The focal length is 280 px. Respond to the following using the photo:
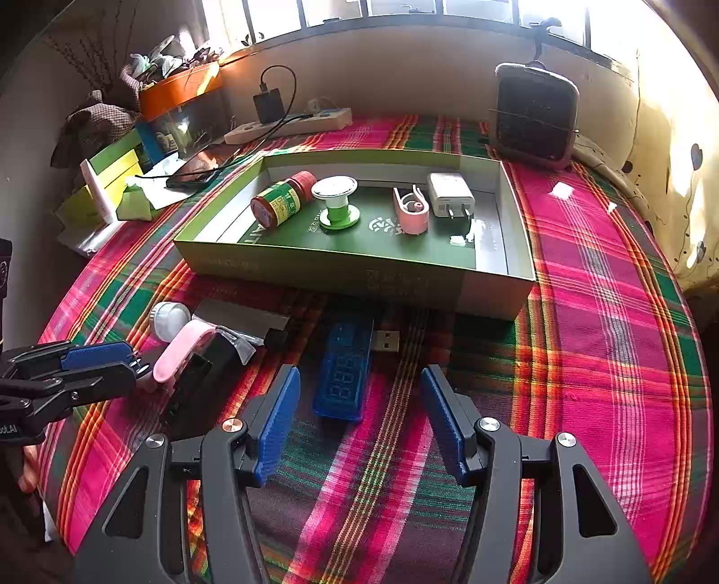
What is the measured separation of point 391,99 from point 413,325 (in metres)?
0.50

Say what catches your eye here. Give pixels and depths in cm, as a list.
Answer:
- power strip [293,126]: 40.7 cm
- black speaker [534,116]: 22.3 cm
- blue USB meter [345,373]: 12.2 cm
- green box tray [404,280]: 14.1 cm
- red-capped bottle [280,201]: 20.5 cm
- white charger [452,195]: 19.0 cm

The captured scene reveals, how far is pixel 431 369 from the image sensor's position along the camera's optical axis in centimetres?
10.6

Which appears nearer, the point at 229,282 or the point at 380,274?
the point at 380,274

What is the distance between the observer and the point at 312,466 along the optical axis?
109mm

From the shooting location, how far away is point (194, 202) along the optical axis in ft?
0.98

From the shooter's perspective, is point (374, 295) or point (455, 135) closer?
point (374, 295)

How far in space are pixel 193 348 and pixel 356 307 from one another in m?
0.10

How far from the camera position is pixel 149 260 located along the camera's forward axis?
23.5 cm

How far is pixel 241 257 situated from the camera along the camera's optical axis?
165 millimetres

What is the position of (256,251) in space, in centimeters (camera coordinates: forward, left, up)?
(15.7, 6.1, 3.0)

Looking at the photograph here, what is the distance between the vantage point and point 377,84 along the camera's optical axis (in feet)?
1.36

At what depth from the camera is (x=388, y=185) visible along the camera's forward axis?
0.793ft

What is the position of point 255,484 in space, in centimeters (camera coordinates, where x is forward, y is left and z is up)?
(6.0, 2.8, -5.0)

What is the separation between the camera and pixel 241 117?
1.812 ft

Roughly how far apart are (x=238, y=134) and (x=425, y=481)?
0.59 m

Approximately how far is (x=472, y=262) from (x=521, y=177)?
17.8cm

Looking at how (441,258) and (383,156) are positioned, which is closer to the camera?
(441,258)
